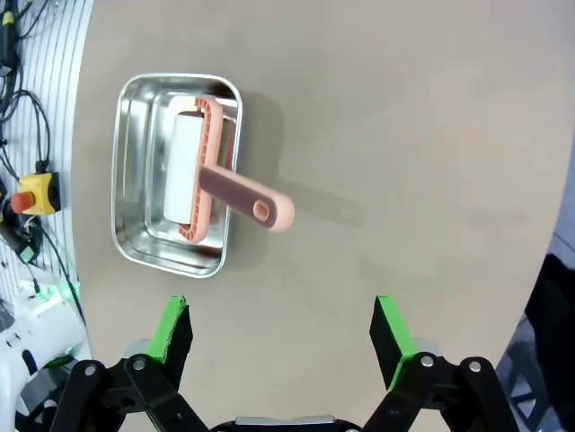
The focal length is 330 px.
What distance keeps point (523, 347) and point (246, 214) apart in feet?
5.200

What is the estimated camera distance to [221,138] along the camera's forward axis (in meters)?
0.302

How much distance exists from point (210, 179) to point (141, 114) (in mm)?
128

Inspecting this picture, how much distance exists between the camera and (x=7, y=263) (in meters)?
0.627

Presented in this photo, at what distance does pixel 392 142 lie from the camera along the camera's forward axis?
29.9cm

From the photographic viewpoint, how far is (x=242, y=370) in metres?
0.394

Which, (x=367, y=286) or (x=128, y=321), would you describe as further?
(x=128, y=321)

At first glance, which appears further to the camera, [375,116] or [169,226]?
[169,226]

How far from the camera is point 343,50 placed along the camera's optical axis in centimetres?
28.3

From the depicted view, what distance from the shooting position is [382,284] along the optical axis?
336mm

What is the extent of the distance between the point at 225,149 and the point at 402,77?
185 mm

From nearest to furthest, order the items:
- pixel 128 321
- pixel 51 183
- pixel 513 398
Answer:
pixel 128 321 < pixel 51 183 < pixel 513 398

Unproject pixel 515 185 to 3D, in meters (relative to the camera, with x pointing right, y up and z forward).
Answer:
(0.240, 0.037, 0.288)

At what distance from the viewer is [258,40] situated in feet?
0.955

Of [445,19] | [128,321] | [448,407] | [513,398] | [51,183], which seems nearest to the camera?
[448,407]

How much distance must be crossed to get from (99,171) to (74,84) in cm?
28.6

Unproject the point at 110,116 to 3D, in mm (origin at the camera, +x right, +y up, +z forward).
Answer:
(-210, 123, 332)

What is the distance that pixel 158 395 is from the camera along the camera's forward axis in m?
0.076

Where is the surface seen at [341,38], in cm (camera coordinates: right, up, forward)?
(5.1, 17.6, 28.0)

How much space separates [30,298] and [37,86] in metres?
0.464

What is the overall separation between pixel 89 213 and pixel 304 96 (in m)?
0.303

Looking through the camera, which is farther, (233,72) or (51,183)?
(51,183)

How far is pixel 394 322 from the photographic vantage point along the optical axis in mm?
113
